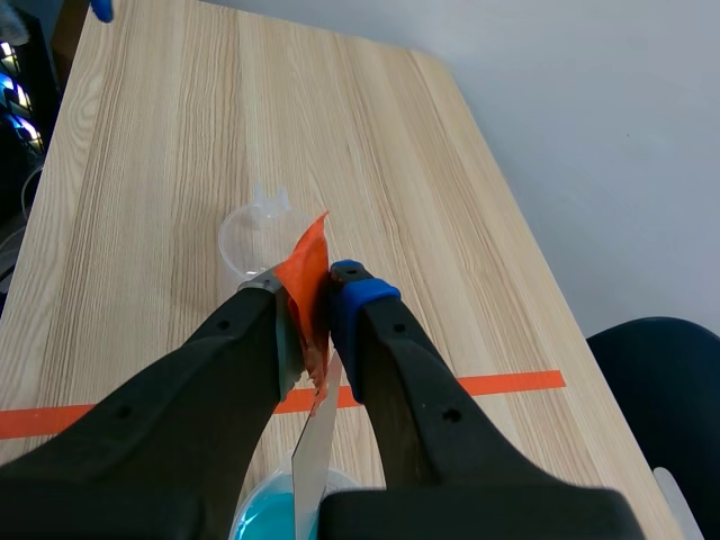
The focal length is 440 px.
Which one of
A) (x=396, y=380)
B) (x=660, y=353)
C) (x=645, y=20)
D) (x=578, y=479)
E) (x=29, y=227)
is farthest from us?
(x=645, y=20)

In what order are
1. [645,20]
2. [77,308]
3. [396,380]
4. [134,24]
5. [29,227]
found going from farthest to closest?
[645,20], [134,24], [29,227], [77,308], [396,380]

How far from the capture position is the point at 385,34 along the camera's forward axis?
0.859 meters

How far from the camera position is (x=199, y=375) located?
0.072 metres

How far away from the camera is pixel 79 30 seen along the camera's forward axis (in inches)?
37.44

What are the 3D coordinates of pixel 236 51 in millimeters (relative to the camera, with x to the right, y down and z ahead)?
(-194, -324, 653)

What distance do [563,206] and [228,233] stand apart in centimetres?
78.3

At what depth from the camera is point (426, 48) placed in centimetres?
84.7

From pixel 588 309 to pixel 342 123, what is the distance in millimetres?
797

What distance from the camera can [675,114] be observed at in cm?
73.5

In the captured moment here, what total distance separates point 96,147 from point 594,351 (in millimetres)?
654

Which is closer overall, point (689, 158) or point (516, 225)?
point (516, 225)

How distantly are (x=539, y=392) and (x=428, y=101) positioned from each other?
1.641ft

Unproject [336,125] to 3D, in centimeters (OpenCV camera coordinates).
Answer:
(-4.2, -20.2, 62.6)

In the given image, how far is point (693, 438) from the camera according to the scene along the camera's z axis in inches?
19.24

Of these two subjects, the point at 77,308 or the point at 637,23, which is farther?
the point at 637,23

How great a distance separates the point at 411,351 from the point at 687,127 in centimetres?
88.7

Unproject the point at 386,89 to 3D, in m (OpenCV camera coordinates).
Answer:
(0.032, -0.293, 0.722)

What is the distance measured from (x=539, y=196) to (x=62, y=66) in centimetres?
112.2

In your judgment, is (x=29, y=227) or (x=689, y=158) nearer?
(x=29, y=227)

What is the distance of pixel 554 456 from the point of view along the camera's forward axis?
1.422 feet

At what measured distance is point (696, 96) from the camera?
0.706 meters

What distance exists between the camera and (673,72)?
70.3 centimetres
